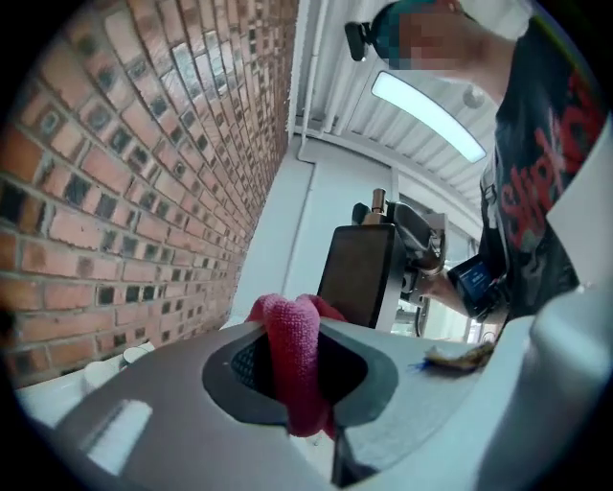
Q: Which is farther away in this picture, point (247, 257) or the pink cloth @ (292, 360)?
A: point (247, 257)
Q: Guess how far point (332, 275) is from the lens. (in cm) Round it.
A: around 13 cm
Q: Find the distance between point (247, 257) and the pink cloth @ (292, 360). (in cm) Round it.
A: around 123 cm
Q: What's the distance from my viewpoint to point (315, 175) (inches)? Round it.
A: around 56 in
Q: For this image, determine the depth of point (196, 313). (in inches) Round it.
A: around 22 in
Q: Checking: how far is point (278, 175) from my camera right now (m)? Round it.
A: around 1.39 m
